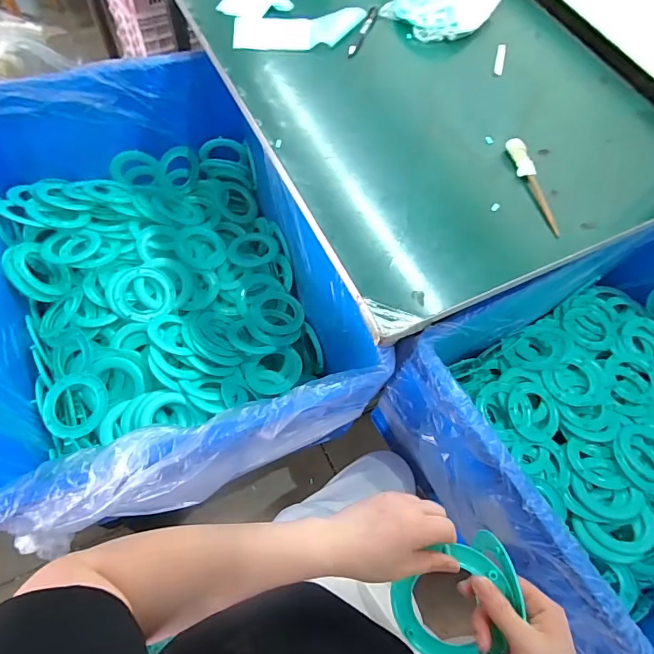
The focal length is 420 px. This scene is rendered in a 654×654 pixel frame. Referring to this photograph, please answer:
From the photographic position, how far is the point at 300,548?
1.125 feet

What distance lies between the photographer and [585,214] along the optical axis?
834 mm

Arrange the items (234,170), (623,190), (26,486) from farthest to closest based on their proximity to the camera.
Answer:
(234,170), (623,190), (26,486)

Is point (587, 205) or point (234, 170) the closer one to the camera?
point (587, 205)

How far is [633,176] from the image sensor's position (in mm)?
747

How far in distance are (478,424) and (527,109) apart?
0.67 m

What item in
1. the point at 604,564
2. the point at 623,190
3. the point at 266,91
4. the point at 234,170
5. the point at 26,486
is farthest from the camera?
the point at 266,91

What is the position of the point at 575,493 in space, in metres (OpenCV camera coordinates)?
(0.423, 0.288, 0.734)

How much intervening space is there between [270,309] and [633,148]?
2.206 ft

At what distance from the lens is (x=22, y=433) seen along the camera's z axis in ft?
1.92

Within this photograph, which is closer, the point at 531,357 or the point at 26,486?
the point at 26,486

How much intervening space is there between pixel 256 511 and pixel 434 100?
110.6 centimetres

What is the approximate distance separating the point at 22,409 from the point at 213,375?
0.966 ft

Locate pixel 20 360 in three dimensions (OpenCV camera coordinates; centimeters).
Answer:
(-50.7, 5.7, 66.7)

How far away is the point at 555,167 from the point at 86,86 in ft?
2.86

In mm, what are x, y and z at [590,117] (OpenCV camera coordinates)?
(452, -358, 782)

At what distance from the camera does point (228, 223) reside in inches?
36.98

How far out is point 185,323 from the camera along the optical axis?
77.6 cm

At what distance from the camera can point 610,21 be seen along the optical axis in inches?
29.86

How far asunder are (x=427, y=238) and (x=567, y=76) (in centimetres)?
47.6

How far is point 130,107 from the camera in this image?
811 mm

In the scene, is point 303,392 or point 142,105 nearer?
point 303,392

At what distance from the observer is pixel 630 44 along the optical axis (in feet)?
2.42
